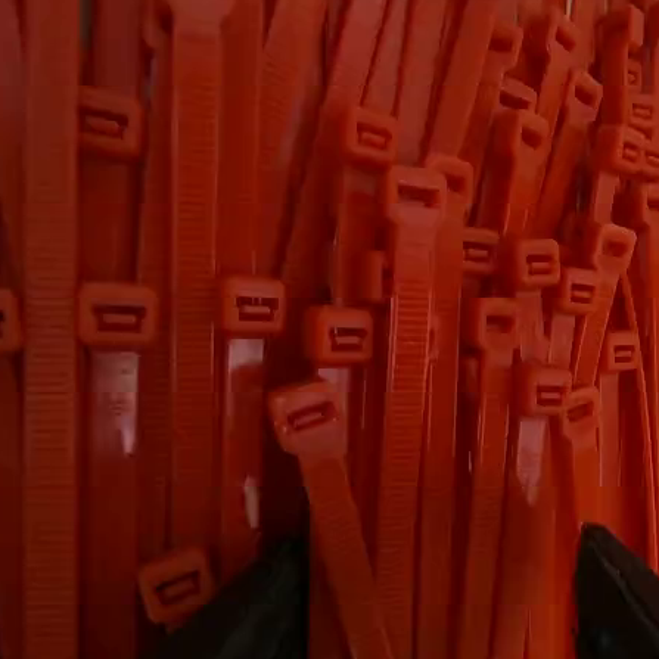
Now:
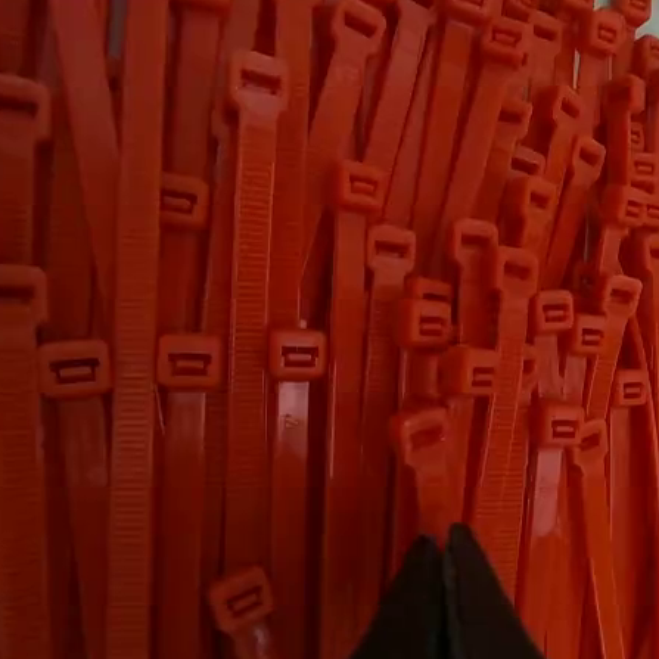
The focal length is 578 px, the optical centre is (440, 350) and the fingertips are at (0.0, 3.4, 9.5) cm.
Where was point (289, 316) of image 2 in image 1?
[243, 262]
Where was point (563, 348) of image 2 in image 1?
[550, 305]
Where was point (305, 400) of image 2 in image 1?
[260, 359]
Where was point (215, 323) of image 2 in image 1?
[152, 270]
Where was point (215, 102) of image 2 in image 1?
[147, 5]
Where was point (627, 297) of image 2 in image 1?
[620, 249]
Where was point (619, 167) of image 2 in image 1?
[616, 107]
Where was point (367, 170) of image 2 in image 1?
[335, 94]
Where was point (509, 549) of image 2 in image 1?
[488, 526]
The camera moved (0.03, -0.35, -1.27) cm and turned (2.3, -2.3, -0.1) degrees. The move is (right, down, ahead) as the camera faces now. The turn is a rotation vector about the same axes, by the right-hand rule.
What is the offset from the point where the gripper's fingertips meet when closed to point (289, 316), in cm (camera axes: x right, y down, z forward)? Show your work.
Match in image 1: (243, 262)
Lens distortion: small
Corrected for the turn = (243, 262) rotated by (-2.3, 2.3, 0.1) degrees = (270, 286)
Parallax in y = 286 - 316 = -30 px
Pixels from centre = 286 - 350 = -64 px
Depth = (focal length × move down - pixels from centre × move ahead) / parallax = (578 × (-0.35) - (-64) × (-1.27)) / (-30) = (-202.3 - 81.28) / (-30) = -283.58 / (-30) = 9.5 cm
Right of the camera = (x - centre x) × depth / focal length = (289 - 440) × 9.5 / 578 = -2.5 cm
Down from the camera = (y - centre y) × depth / focal length = (316 - 350) × 9.5 / 578 = -0.6 cm
Offset = (right, down, depth) - fingertips = (-2.5, -0.6, 9.5) - (0.0, 3.4, 9.5) = (-2.5, -4.0, 0.0) cm
Would the fingertips close on that exact spot? no
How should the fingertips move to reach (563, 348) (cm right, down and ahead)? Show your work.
Match in image 1: (550, 305)
Lens distortion: small
Corrected for the turn = (550, 305) rotated by (-2.3, 2.3, 0.1) degrees = (574, 328)
Parallax in y = 328 - 348 = -20 px
Pixels from centre = 328 - 350 = -22 px
Depth = (focal length × move down - pixels from centre × move ahead) / parallax = (578 × (-0.35) - (-22) × (-1.27)) / (-20) = (-202.3 - 27.94) / (-20) = -230.24 / (-20) = 11.5 cm
Right of the camera = (x - centre x) × depth / focal length = (563 - 440) × 11.5 / 578 = 2.4 cm
Down from the camera = (y - centre y) × depth / focal length = (348 - 350) × 11.5 / 578 = 0.0 cm
Offset = (right, down, depth) - fingertips = (2.4, 0.0, 11.5) - (0.0, 3.4, 9.5) = (2.4, -3.4, 2.0) cm
Would the fingertips close on that exact spot? no
